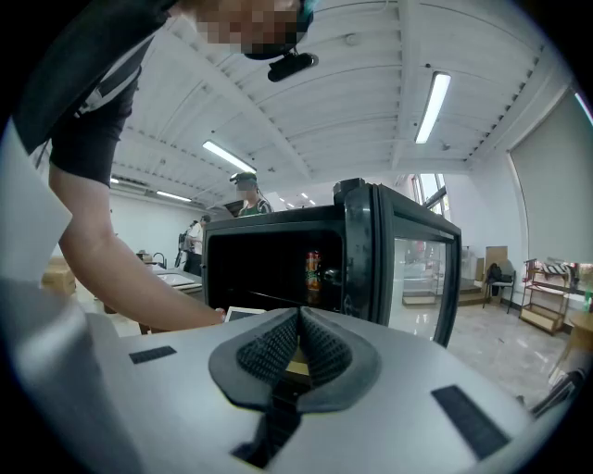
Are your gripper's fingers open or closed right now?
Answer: Nearly closed, tips together
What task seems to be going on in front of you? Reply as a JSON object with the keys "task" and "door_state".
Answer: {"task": "reaching into or handling items at a small black fridge-like cabinet", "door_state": "open"}
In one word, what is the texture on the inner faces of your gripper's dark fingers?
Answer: Textured
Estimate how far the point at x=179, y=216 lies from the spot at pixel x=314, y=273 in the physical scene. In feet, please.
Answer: 20.6 ft.
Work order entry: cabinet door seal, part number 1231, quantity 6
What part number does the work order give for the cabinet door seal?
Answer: Part number 1231
